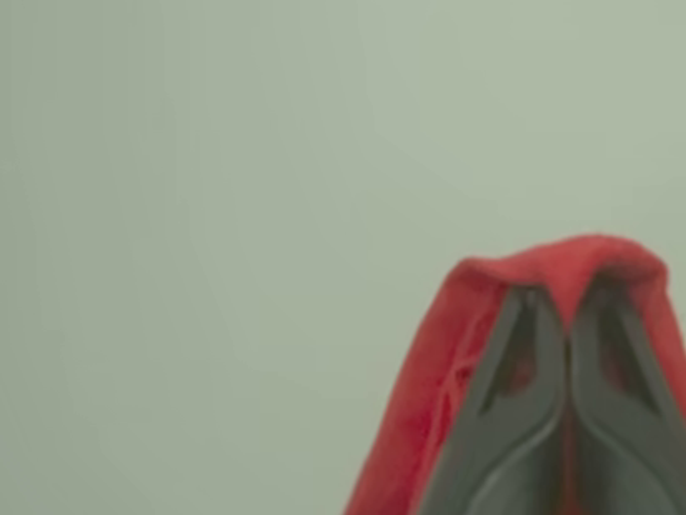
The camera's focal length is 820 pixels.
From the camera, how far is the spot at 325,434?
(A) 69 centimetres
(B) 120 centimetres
A
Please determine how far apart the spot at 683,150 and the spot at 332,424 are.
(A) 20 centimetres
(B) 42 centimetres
B
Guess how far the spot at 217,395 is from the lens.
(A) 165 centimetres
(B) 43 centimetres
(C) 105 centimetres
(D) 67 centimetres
D
